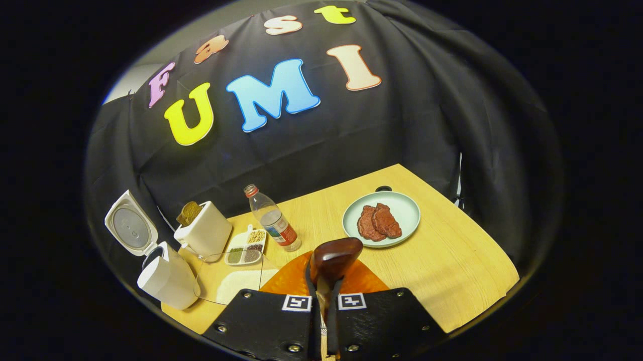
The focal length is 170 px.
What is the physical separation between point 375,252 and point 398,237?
2.53 inches

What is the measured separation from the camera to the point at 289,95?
22.26 inches

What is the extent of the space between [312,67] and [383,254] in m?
0.79

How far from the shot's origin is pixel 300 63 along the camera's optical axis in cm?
50.5

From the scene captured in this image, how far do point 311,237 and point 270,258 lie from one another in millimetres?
140

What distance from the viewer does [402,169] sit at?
59.3 cm

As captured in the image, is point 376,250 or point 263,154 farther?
point 263,154

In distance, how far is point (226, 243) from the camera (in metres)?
0.51

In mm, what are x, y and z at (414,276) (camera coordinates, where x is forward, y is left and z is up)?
(226, -177, -203)

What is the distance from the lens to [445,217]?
311 millimetres

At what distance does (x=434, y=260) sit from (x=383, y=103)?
67.5 cm

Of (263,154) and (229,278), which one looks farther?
(263,154)

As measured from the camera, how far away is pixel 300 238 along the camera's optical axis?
1.455 ft

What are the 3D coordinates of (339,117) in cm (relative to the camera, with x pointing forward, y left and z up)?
(61.6, -7.1, 30.8)

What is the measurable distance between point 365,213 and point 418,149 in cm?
47.2

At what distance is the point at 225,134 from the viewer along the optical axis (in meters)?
0.61

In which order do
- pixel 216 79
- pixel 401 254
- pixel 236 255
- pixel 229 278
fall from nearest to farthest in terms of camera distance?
pixel 401 254 → pixel 229 278 → pixel 236 255 → pixel 216 79

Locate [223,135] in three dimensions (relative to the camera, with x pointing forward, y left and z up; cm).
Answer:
(60.7, 45.2, 24.7)

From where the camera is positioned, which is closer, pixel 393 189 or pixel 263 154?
pixel 393 189

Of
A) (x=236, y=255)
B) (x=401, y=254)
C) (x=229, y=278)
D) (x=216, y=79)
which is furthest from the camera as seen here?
(x=216, y=79)

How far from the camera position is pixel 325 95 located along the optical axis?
1.884ft

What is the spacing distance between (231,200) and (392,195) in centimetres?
74.1

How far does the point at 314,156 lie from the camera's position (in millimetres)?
681
